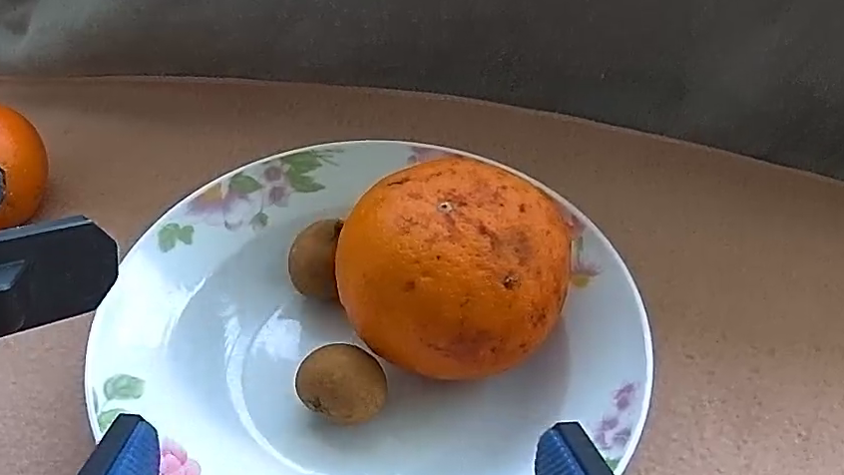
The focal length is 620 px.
(1) Quick check: width of the smaller brown fruit seen at (340, 382)? A rough figure will do.
Solution: 0.03 metres
(2) What distance is the smaller brown fruit seen at (340, 382) from the camera at?
1. 0.09 metres 2. 0.02 metres 3. 0.05 metres 4. 0.18 metres
Solution: 4
